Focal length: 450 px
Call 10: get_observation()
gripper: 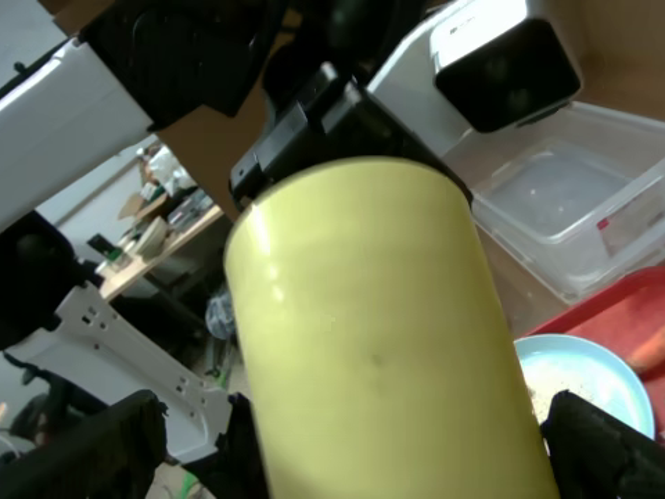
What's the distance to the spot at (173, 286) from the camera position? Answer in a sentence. Its depth is about 103.9 inches.
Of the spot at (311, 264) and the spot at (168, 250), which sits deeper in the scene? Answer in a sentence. That would be the spot at (168, 250).
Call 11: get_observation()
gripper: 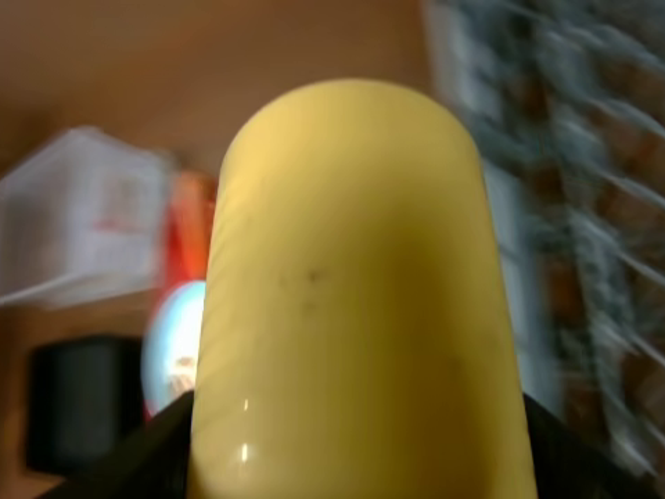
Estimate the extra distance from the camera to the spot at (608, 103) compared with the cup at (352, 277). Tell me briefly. By about 8.6 inches.
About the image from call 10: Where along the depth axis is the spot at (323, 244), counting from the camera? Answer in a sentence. It's about 3.5 inches away.
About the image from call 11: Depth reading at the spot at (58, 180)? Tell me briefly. Roughly 27.0 inches.
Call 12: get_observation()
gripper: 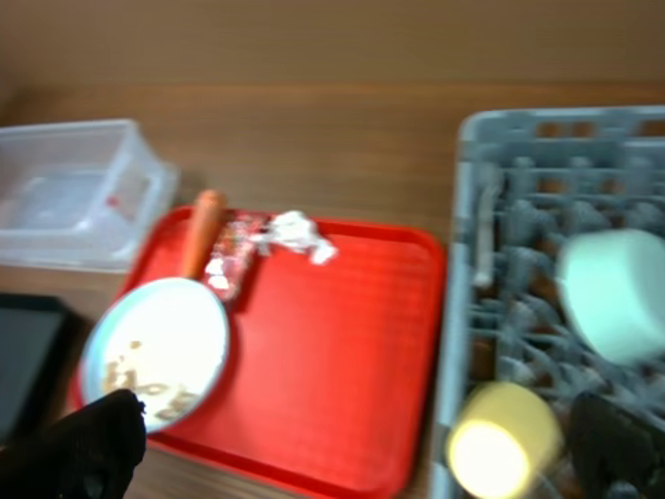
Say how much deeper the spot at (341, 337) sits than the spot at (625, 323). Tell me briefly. About 6.7 inches.
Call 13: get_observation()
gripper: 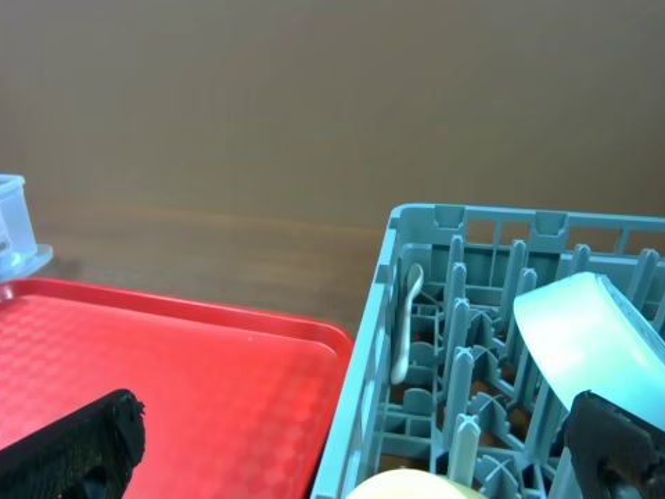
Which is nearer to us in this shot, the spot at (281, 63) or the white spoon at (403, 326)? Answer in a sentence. I'd say the white spoon at (403, 326).
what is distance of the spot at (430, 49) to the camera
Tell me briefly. About 21.1 inches from the camera.
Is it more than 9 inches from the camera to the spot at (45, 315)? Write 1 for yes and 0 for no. 1
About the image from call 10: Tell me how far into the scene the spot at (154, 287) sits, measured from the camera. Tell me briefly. Around 99.3 inches.
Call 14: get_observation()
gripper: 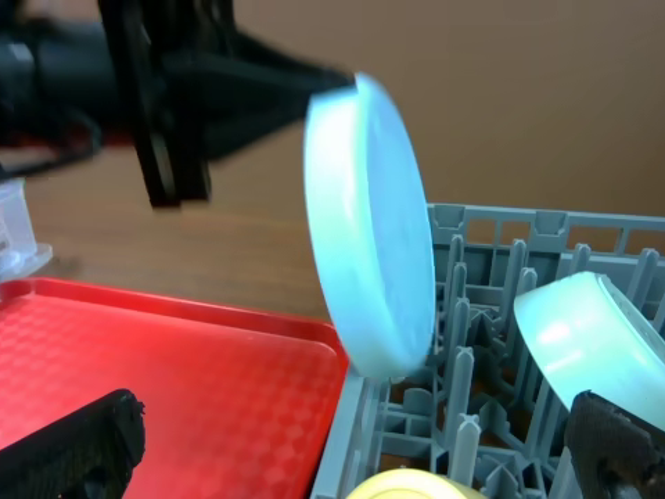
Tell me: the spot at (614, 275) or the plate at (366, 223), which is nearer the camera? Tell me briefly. Closer: the plate at (366, 223)
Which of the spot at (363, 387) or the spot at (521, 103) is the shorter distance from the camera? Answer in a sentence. The closer one is the spot at (363, 387).
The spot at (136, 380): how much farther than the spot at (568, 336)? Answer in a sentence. It's 5.4 inches deeper.
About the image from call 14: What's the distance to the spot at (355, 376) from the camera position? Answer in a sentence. The spot at (355, 376) sits about 9.1 inches away.
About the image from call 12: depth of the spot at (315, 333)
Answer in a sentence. The depth is 20.3 inches.
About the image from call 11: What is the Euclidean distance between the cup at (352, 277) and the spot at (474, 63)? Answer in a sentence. I'd say 10.1 inches.
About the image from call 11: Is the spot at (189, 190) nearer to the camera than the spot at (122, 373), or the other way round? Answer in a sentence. It looks like the spot at (189, 190) is nearer.
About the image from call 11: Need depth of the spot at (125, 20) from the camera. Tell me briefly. Roughly 25.0 inches.
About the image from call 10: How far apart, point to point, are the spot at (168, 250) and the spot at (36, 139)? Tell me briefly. Somewhere around 72.1 inches.
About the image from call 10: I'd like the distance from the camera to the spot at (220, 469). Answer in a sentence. The spot at (220, 469) sits about 16.3 inches away.
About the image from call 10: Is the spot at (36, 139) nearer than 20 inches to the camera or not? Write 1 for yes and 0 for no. 1
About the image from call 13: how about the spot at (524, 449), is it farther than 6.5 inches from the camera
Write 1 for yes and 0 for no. 1
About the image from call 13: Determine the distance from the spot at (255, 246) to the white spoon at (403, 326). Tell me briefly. Estimated: 11.7 inches.
